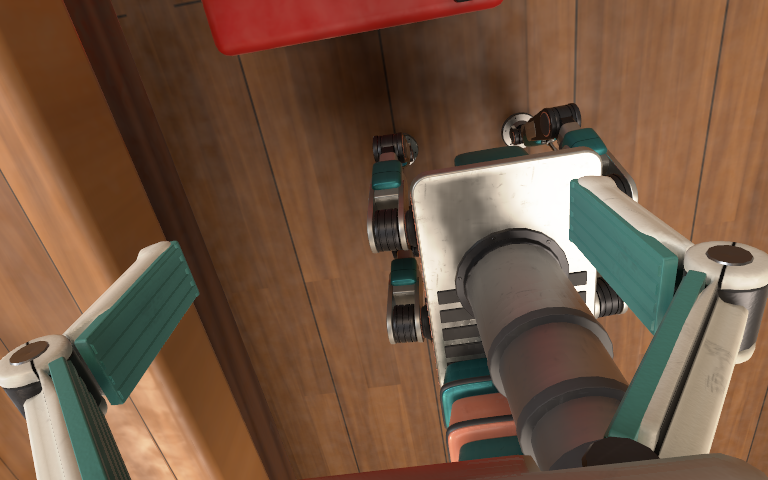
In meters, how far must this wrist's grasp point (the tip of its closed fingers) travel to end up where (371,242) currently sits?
0.67

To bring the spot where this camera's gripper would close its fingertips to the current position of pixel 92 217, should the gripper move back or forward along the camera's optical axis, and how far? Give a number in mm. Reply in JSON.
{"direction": "forward", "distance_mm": 260}

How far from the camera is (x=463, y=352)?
87.7 centimetres

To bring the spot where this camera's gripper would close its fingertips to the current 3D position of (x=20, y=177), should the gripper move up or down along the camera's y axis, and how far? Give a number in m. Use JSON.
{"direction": "up", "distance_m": 0.054}

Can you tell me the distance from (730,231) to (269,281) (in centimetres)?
142.3

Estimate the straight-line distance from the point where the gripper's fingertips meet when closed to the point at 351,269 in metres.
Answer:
1.28

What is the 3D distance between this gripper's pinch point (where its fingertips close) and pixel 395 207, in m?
0.73

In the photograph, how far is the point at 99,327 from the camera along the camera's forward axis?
12.6cm

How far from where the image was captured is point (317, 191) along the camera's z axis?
1324mm

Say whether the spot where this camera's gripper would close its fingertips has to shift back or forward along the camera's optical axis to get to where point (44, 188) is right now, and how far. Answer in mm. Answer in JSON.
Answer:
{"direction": "forward", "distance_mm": 234}

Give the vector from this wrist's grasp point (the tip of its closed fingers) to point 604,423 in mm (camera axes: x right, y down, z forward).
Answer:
(221, 181, 279)

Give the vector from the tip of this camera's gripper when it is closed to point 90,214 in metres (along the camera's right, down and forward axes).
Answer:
(-0.272, -0.024, 0.258)

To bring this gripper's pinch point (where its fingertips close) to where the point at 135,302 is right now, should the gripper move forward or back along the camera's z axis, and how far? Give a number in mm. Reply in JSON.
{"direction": "back", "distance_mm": 31}

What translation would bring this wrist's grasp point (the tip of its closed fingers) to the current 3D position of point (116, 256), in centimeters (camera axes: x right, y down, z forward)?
(-26.3, 1.7, 28.5)

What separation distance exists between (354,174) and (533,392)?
2.957 ft

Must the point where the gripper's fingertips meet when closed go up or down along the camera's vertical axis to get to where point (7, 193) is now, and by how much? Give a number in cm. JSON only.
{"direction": "up", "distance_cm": 4.1}

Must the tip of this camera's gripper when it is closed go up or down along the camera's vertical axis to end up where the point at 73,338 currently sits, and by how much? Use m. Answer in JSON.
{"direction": "down", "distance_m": 0.028}

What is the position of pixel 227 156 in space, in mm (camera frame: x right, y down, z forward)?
(-436, -233, 1276)

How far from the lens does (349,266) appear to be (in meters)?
1.44

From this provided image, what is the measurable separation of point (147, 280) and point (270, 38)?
788 millimetres
